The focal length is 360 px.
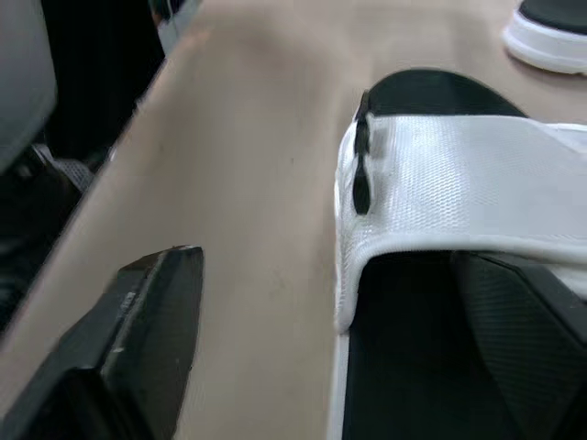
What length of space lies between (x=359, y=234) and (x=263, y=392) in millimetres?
54

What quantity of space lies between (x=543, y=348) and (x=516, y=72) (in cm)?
22.8

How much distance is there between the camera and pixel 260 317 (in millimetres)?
122

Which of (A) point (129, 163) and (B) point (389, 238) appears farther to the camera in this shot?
(A) point (129, 163)

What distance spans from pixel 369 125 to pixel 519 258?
0.251 feet

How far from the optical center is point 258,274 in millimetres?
134

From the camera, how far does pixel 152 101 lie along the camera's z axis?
0.208 meters

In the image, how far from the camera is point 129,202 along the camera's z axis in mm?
159

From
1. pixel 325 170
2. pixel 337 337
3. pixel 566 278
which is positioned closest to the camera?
pixel 566 278

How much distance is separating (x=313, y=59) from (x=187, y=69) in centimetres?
8.2

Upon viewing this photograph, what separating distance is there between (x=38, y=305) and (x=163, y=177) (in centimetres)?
7.2

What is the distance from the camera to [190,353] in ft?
0.264

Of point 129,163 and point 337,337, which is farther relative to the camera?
point 129,163

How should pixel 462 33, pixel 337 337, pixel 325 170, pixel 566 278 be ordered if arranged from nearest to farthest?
pixel 566 278
pixel 337 337
pixel 325 170
pixel 462 33

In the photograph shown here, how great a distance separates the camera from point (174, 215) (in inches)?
6.00

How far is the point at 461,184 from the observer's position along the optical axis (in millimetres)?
107

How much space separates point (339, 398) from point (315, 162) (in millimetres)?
105

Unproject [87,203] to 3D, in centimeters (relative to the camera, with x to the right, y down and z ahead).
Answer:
(-9.4, -0.9, 15.9)

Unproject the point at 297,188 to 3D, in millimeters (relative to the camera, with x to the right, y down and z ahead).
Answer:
(0, -15, 162)

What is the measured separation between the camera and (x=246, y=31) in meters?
0.262

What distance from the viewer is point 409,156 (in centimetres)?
12.0

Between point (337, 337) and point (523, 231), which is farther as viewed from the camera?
point (337, 337)

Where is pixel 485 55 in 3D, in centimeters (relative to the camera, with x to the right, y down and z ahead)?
(12.9, -11.5, 24.3)
